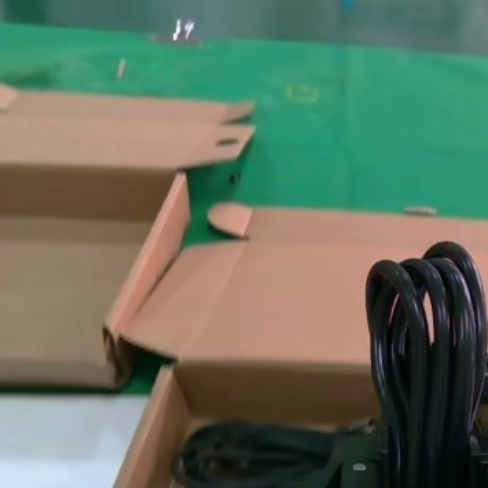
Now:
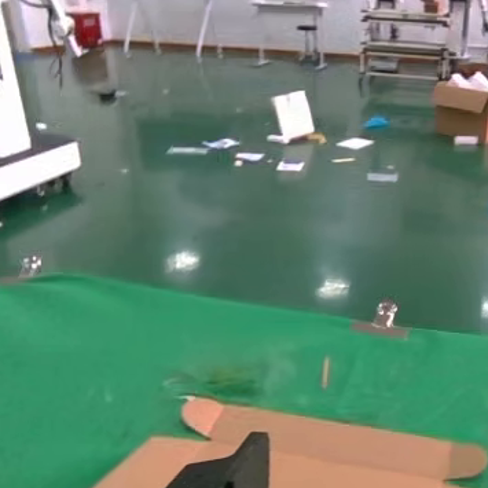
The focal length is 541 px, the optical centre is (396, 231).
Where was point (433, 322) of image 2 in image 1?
hidden
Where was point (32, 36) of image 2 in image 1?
out of view
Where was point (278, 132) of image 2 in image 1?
out of view
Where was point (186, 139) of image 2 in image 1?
out of view
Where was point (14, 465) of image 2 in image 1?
out of view
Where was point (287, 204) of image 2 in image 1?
[126, 5]
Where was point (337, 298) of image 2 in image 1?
hidden
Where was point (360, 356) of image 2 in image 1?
[154, 57]
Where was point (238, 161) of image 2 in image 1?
out of view
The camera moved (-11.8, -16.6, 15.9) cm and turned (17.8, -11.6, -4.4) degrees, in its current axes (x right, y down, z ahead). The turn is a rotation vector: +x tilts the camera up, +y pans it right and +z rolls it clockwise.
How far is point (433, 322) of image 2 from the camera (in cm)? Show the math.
In image 1: hidden, so can't triangulate
Depth ≈ 219.9 cm
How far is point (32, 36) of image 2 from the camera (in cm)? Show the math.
In image 1: out of view, so can't triangulate
Depth ≈ 627.6 cm
